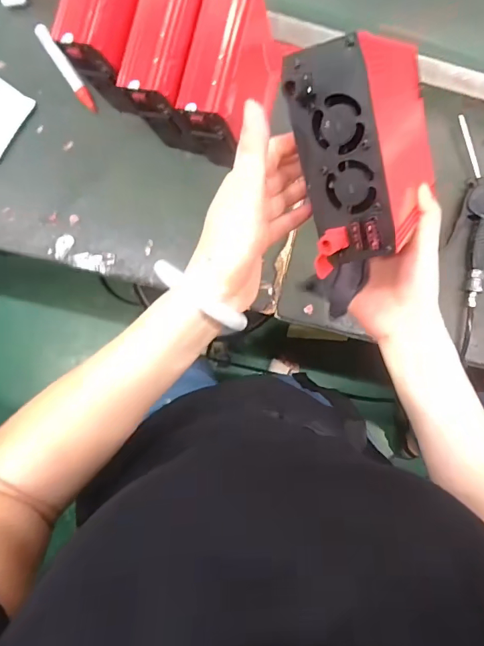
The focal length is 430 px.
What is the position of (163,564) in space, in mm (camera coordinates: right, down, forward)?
(-33, 104, 191)

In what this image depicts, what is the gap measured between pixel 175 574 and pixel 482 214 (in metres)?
0.61

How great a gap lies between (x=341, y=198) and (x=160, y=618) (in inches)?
10.34

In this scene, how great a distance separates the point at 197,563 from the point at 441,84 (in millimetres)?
703

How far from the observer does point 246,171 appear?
0.26 metres

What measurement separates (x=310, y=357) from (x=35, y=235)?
90.7 cm

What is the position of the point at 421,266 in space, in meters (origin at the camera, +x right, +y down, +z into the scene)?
(0.152, -0.048, 0.350)

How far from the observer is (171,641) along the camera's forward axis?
15.8 cm

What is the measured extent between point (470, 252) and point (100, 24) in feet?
1.80

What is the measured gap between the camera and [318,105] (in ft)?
0.92

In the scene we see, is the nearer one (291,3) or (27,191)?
(27,191)

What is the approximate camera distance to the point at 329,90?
27.2cm

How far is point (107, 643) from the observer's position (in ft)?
0.53

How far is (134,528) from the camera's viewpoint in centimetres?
20.9

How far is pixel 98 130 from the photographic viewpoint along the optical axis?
622 millimetres

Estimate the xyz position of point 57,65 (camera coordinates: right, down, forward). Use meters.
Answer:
(-0.247, -0.350, 0.601)

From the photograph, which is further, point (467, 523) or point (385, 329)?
point (385, 329)

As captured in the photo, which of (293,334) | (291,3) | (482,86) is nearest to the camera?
(482,86)

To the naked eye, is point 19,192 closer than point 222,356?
Yes

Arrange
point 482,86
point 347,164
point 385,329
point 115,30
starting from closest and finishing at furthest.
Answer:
point 347,164 < point 385,329 < point 115,30 < point 482,86

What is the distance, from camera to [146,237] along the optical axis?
0.62m

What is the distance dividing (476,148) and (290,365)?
821mm

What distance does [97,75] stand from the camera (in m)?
0.53
